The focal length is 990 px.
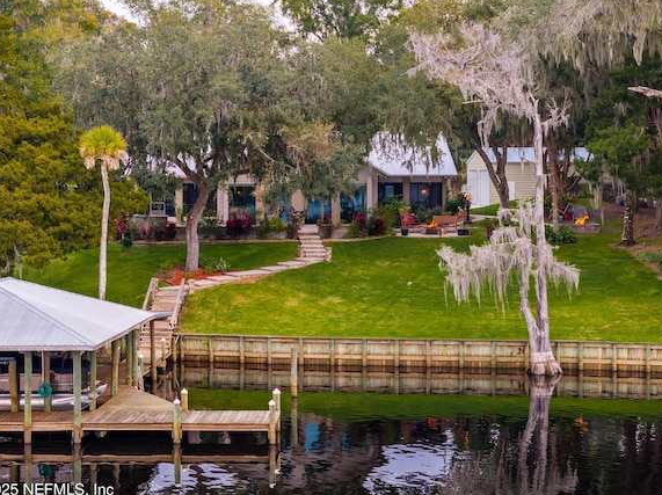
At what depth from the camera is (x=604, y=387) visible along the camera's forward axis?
41.6 meters

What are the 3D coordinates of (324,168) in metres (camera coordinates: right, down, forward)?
(-0.38, -4.33, 54.09)

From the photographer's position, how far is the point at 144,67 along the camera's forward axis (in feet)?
163

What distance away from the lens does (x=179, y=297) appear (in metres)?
49.3

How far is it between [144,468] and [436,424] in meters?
10.9

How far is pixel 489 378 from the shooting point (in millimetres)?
42894

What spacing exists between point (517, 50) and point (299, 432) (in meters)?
20.8

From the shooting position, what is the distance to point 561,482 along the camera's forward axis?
2911 centimetres

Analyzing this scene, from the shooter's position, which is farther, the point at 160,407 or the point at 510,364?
the point at 510,364

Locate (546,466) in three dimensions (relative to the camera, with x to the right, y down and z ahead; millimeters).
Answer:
(6742, 6850, 30798)

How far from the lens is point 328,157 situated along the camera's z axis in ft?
174

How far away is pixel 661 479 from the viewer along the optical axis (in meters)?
29.3

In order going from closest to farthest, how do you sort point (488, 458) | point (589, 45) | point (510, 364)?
point (488, 458)
point (510, 364)
point (589, 45)

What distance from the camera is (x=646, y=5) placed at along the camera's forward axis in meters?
46.1

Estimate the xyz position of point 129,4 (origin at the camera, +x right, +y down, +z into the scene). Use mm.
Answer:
(-11865, -14321, 57925)

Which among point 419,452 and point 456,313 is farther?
point 456,313

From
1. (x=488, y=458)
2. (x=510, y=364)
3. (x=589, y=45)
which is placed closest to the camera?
(x=488, y=458)

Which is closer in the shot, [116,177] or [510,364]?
[510,364]

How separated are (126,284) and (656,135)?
29770mm

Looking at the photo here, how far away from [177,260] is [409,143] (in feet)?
51.2

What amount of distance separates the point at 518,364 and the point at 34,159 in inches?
962

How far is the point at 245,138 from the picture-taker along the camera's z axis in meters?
51.6

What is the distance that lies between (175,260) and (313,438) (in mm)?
25789
